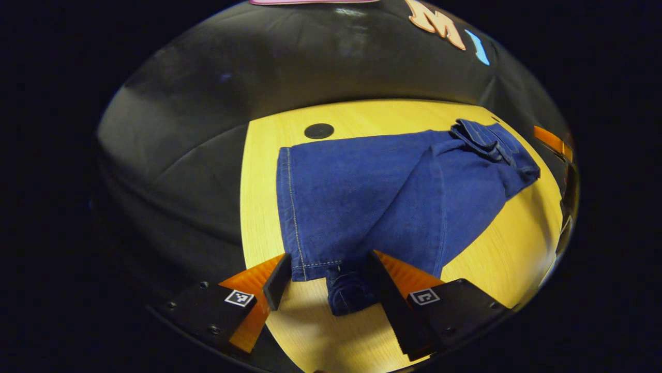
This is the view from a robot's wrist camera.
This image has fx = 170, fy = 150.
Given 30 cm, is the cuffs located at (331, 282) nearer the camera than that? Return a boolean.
True
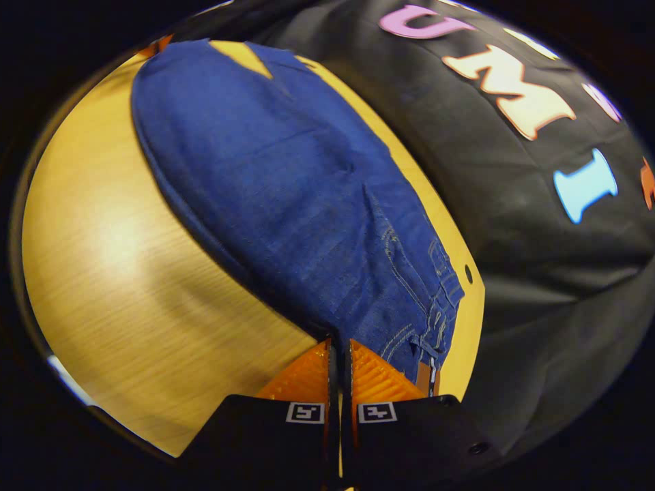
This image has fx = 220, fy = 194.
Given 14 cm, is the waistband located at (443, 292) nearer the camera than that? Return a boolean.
False
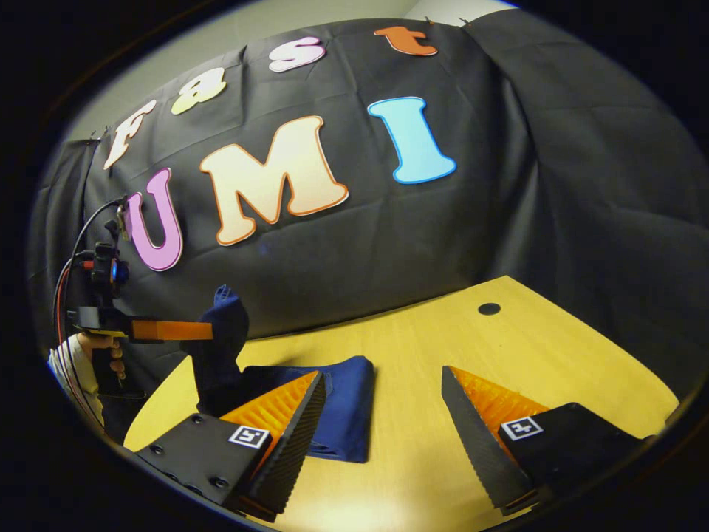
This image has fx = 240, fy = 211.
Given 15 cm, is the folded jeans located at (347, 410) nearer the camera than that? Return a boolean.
False
